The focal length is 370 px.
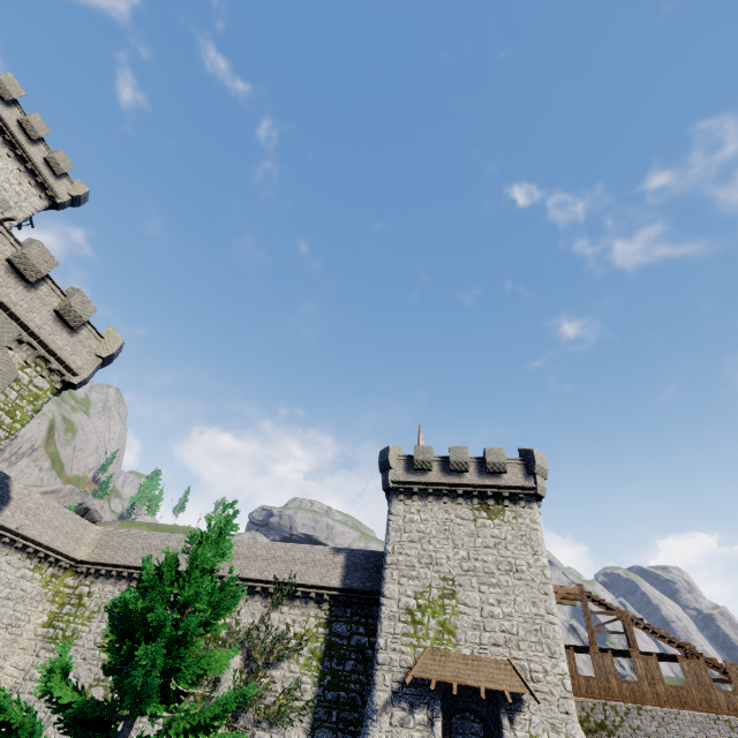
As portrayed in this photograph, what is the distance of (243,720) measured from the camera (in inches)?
842

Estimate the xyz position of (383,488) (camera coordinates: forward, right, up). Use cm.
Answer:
(2673, 104, -865)

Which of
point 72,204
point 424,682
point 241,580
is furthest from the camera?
point 72,204

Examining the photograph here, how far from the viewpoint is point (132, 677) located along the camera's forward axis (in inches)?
243

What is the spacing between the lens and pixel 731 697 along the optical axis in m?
17.7

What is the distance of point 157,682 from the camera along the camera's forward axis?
6.22 meters

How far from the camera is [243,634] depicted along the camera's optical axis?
24.0 m

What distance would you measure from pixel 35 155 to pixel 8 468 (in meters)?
81.4

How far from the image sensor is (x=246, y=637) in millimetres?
23906

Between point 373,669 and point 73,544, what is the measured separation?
25.0 metres

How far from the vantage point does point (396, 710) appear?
60.5 ft

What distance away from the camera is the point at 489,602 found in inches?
826

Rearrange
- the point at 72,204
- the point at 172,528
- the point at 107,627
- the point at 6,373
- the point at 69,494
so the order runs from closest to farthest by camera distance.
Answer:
the point at 107,627, the point at 6,373, the point at 72,204, the point at 69,494, the point at 172,528

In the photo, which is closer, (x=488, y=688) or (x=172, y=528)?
(x=488, y=688)

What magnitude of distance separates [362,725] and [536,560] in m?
13.4

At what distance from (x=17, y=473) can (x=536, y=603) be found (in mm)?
104109

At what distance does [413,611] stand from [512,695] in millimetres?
5857

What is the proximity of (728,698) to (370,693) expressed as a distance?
1733 centimetres

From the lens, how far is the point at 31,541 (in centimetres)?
2595

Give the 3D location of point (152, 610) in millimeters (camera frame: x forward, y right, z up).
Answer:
(6945, -4070, -4547)

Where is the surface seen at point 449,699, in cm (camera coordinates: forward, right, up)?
(1902, 413, -1702)

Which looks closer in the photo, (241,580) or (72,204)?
(241,580)

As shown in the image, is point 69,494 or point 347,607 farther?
point 69,494
